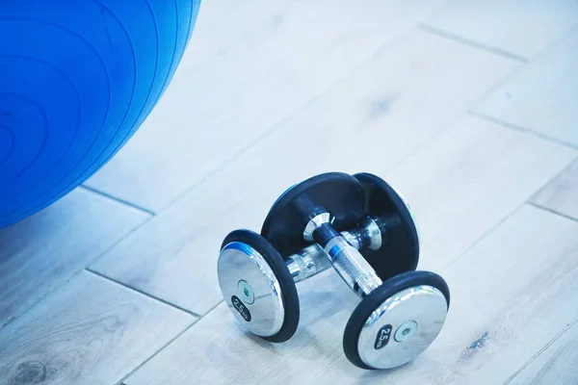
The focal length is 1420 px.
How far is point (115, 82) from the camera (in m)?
1.407
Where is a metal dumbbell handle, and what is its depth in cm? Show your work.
Location: (341, 256)
Edge pixels: (287, 266), (380, 246)
Apparent size = √((380 − 287)² + (266 − 246)²) = 95 px
Real size ≈ 9.6 cm
Distance from the camera = focal length × real size ÷ apparent size = 1420 × 9.6 ÷ 95 = 143.5 cm
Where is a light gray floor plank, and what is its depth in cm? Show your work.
Location: (338, 142)
Edge pixels: (95, 269), (515, 65)
Apparent size = √((515 − 95)² + (269 − 65)²) = 467 px
Real size ≈ 57.8 cm
Distance from the camera = focal length × real size ÷ apparent size = 1420 × 57.8 ÷ 467 = 175.8 cm
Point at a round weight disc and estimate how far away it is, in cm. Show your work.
Location: (258, 286)
Edge pixels: (231, 232), (284, 340)
Apparent size = √((284 − 231)² + (340 − 232)²) = 120 px
Real size ≈ 12.0 cm
Distance from the camera = focal length × real size ÷ apparent size = 1420 × 12.0 ÷ 120 = 142.0 cm
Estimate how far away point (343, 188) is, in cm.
146.9
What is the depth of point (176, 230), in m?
1.656
